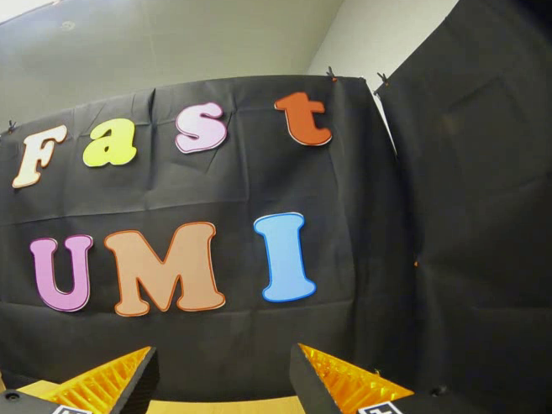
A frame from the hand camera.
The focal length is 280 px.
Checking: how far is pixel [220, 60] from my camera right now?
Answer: 2464 mm.
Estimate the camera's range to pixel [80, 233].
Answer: 770 mm.
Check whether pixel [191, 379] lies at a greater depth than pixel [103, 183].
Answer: Nope.
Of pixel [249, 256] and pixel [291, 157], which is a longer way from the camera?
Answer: Pixel [291, 157].
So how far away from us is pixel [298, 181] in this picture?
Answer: 928 mm.
